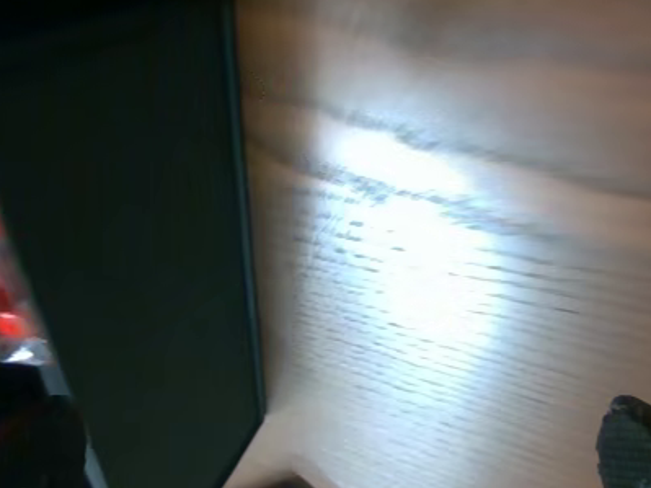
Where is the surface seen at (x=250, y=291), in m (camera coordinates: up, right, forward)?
(-0.018, -0.028, 0.197)

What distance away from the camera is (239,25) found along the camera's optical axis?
14.5 cm

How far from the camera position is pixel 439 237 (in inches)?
6.10

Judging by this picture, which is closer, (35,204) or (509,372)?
(35,204)

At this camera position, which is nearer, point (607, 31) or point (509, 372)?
point (607, 31)

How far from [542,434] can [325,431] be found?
9.2 centimetres

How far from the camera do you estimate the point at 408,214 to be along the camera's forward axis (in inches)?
6.10

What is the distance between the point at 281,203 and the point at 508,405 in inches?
4.06

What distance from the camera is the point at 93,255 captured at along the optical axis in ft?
0.41

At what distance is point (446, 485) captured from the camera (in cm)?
21.7

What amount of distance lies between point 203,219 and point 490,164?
0.273 feet

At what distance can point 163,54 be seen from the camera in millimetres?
128

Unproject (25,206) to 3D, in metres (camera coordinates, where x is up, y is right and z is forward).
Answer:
(0.007, -0.059, 0.104)

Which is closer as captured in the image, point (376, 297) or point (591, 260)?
point (591, 260)

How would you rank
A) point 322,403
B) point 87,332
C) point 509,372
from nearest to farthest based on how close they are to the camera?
point 87,332, point 509,372, point 322,403

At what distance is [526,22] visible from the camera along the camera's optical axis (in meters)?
0.12

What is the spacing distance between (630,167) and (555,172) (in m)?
0.02

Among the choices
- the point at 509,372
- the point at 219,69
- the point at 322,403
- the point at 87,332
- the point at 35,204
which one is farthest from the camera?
the point at 322,403

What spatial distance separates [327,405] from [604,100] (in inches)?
6.14

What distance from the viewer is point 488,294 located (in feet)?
0.52

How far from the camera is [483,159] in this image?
137 mm

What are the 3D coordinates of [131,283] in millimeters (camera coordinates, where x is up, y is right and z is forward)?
(-10, -50, 137)

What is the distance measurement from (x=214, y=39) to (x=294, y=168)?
1.68 inches
